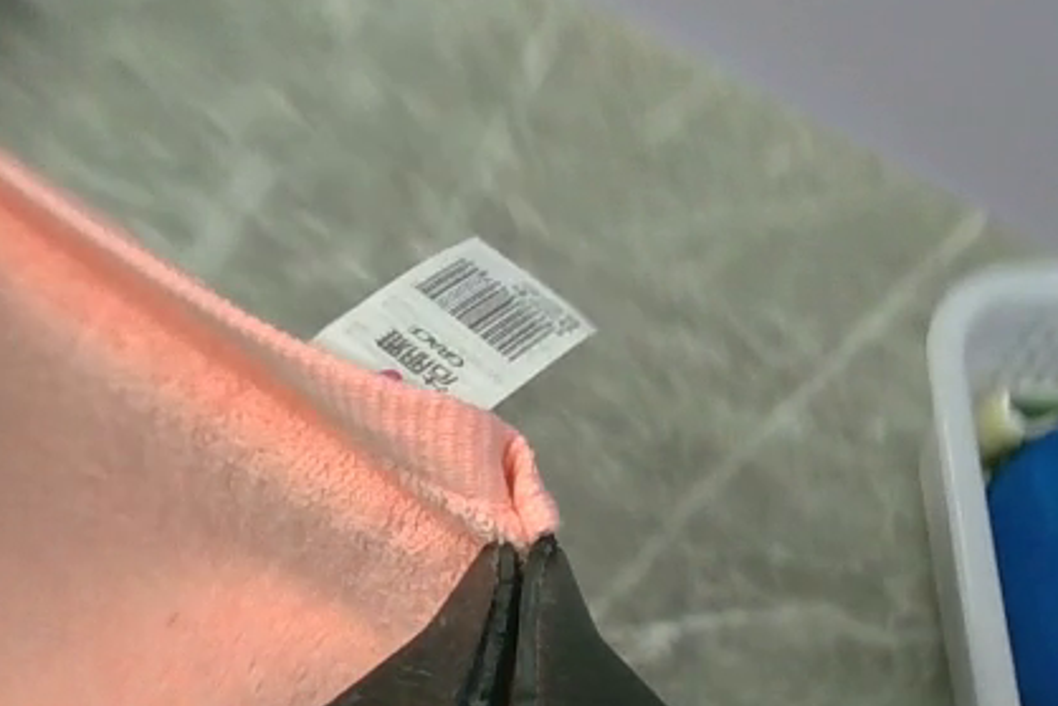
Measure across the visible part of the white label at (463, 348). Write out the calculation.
Real span ≈ 7.6 cm
Opposite edges: (407, 271), (500, 398)
Span in pixels = √((500 − 407)² + (398 − 271)²) = 157 px
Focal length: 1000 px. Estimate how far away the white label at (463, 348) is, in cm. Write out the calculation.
Depth = focal length × real span / span in pixels = 1000 × 7.6 / 157 = 48.4 cm
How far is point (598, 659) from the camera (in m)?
0.10
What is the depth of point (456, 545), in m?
0.16
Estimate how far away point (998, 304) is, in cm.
36.8
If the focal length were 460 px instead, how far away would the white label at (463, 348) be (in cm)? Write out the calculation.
Depth = focal length × real span / span in pixels = 460 × 7.6 / 157 = 22.3 cm
